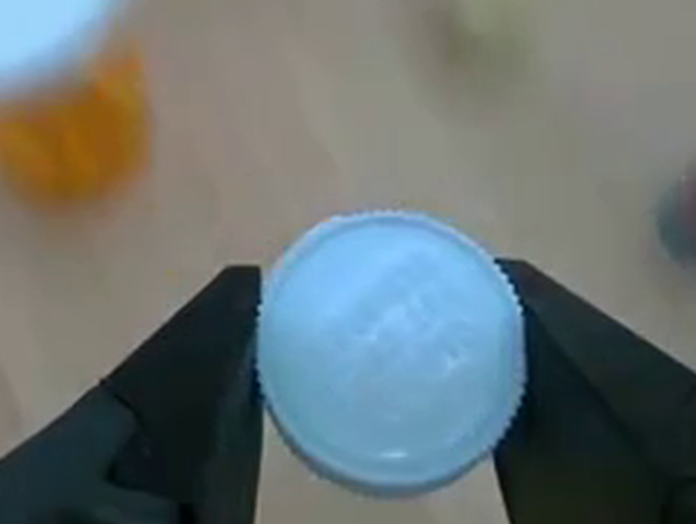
The cap located at <393, 335> is approximately 0.025 meters in width.
The depth of the cap located at <393, 335> is 0.090 meters.
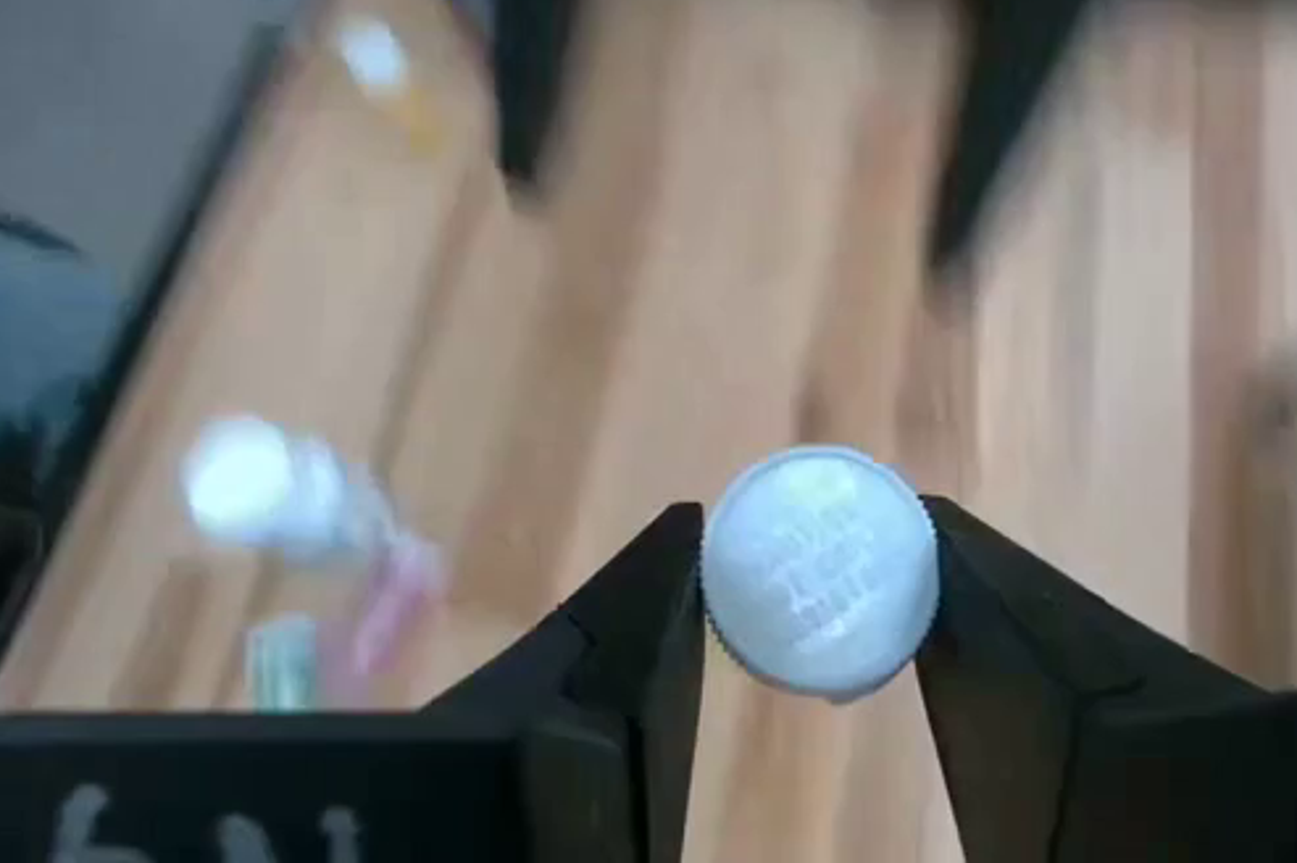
The white cap located at <819, 559> is approximately 0.025 meters in width.
The depth of the white cap located at <819, 559> is 0.088 meters.
